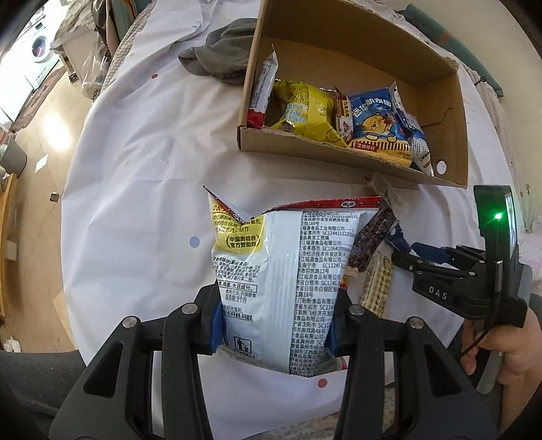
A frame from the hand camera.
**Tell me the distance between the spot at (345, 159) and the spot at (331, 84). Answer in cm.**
12.5

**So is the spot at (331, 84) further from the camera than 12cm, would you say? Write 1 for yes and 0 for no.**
1

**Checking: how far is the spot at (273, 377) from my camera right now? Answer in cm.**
15.6

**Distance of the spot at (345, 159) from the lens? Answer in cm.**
19.2

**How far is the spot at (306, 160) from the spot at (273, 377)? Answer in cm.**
23.2

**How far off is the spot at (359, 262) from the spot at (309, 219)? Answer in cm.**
13.4

